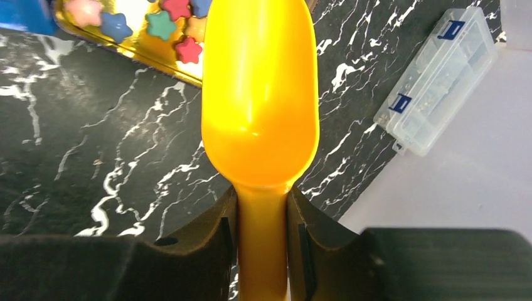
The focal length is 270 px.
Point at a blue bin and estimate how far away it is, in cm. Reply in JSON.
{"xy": [26, 15], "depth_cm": 15.3}
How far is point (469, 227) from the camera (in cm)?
42.5
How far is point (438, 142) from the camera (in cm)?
51.3
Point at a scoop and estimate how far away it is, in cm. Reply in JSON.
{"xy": [259, 103], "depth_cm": 14.8}
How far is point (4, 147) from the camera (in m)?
0.23
